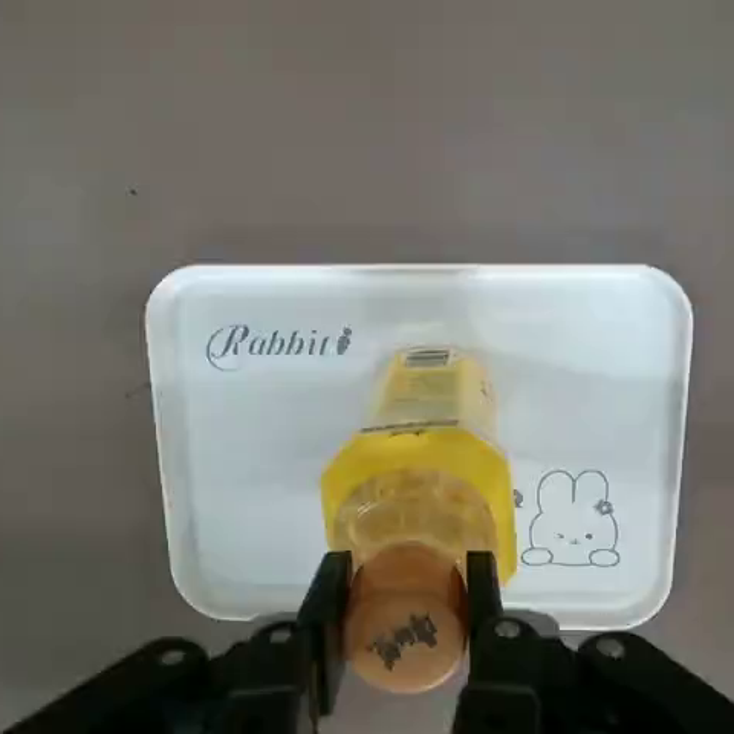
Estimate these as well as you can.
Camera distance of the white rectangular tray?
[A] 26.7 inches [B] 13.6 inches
[B] 13.6 inches
